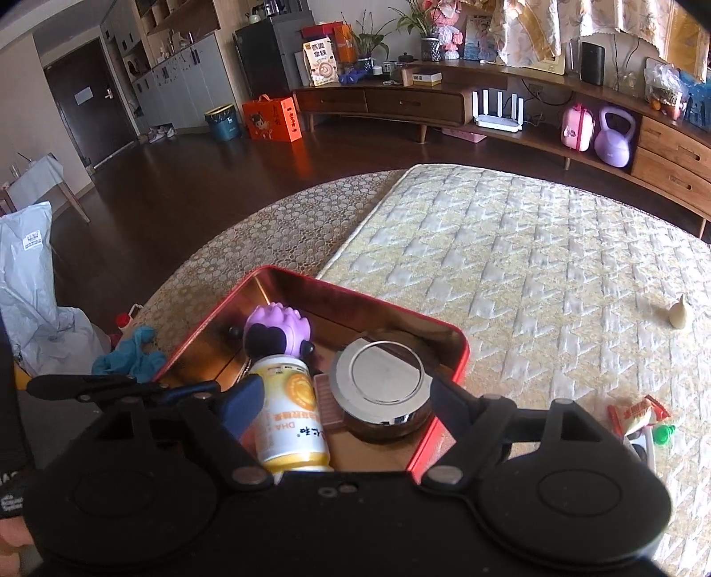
1. Is the silver lid located at (380, 377) in excess of 9 centimetres from the lens? Answer yes or no.
yes
2. Is it the surface at (215, 179) or the surface at (416, 269) that's closer to the camera?
surface at (416, 269)
3. does the camera sit more than 21 centimetres from the quilted cover located at (533, 266)
Answer yes or no.
yes
